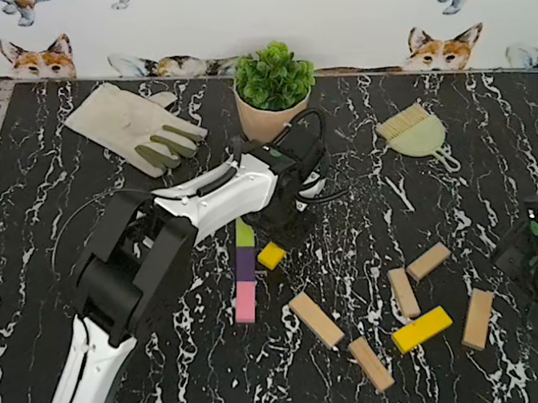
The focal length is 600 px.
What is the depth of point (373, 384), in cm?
84.7
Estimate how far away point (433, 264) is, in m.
0.96
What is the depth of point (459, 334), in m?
0.90
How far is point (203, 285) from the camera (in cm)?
94.8
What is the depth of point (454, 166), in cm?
109.3
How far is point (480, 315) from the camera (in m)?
0.91
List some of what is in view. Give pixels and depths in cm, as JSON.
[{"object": "pink block", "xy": [245, 292], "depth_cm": 93.3}, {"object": "wooden block", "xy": [478, 319], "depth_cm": 90.3}, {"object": "green dustpan brush", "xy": [418, 132], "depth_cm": 114.5}, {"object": "slanted yellow block", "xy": [434, 322], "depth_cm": 89.6}, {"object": "beige work glove", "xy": [137, 128], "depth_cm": 115.5}]
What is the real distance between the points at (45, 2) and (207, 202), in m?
0.68
